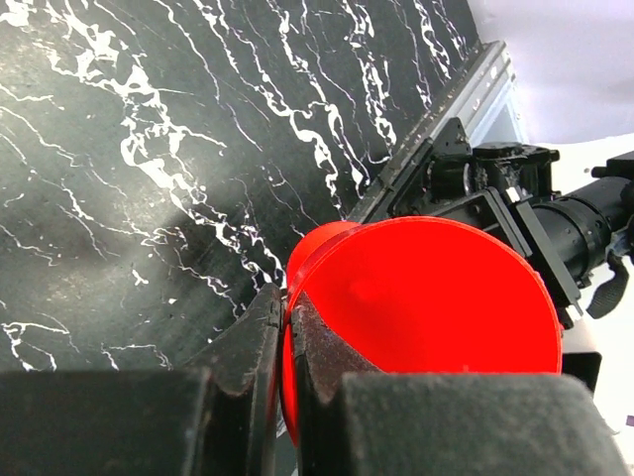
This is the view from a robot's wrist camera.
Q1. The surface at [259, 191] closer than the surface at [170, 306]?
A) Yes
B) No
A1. B)

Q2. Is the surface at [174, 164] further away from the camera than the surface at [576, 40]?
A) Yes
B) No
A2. B)

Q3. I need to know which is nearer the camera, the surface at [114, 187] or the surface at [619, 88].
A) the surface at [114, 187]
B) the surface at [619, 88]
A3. A)

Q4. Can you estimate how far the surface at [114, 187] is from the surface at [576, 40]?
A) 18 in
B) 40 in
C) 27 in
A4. C)

